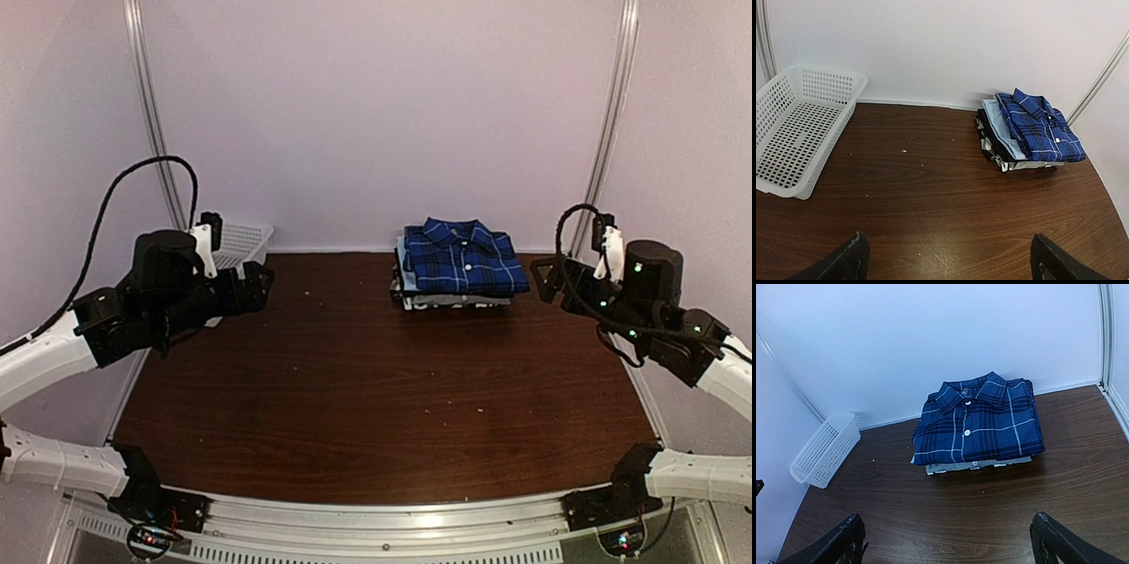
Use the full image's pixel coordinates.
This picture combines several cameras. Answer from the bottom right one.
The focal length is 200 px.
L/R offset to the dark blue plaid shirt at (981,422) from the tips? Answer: Should be 6.6 centimeters right.
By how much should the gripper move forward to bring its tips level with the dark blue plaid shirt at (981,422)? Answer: About 28.4 centimeters along the axis.
